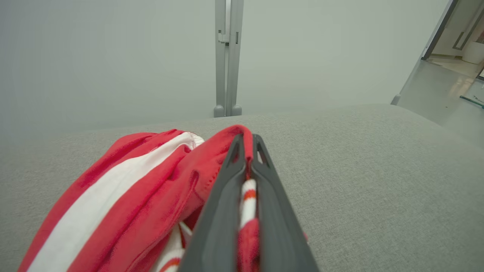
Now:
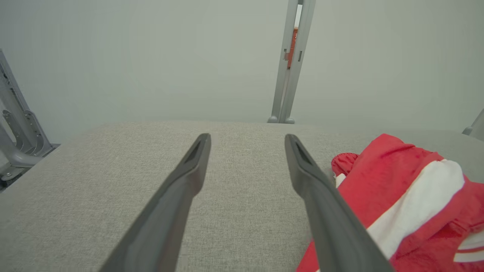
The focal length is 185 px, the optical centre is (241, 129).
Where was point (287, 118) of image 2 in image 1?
[233, 106]
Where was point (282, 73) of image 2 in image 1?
[221, 57]
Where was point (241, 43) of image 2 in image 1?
[167, 25]
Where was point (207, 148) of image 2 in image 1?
moved
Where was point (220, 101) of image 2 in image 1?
[155, 95]
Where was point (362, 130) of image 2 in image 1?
[302, 115]
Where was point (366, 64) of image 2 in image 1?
[305, 43]
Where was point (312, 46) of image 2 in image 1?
[249, 26]
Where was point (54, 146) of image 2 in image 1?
out of view
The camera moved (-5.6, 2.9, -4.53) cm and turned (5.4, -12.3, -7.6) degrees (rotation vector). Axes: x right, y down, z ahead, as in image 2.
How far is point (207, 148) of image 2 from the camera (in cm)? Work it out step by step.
In image 1: it moved, so can't triangulate
Depth ≈ 9.7 cm
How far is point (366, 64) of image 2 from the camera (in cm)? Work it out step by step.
In image 1: (305, 43)
Lens distortion: small
Without the rotation = (305, 43) rotated by (-5.4, 12.3, 7.6) degrees = (361, 68)
Shift in x = 361 − 366 = -5 px, too small to triangulate
Depth ≈ 66.4 cm
